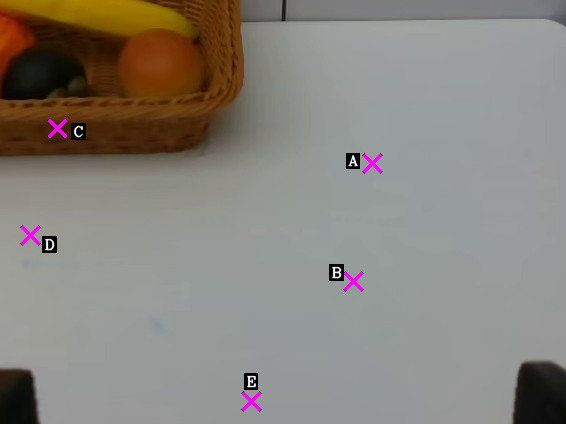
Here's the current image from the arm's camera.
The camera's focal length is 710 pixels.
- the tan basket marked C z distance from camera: 19.4 in.
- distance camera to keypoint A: 21.5 in.
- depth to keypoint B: 18.4 in.
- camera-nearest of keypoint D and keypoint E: Keypoint E.
